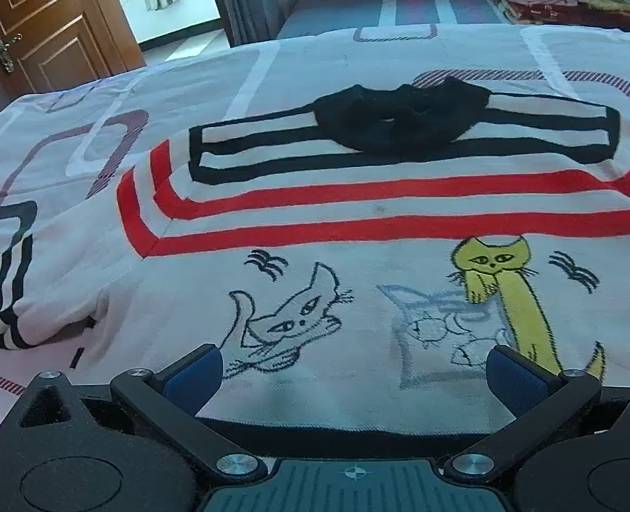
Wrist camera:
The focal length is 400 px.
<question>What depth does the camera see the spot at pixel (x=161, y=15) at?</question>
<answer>2.973 metres</answer>
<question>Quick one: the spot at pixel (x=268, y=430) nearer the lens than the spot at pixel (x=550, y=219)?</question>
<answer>Yes</answer>
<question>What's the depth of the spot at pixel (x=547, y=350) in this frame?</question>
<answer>0.177 metres</answer>
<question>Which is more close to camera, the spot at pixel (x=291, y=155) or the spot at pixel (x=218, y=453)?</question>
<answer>The spot at pixel (x=218, y=453)</answer>
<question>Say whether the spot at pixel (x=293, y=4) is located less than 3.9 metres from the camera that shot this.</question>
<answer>Yes</answer>
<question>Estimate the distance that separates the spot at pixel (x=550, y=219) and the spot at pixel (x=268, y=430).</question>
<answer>0.209 metres</answer>
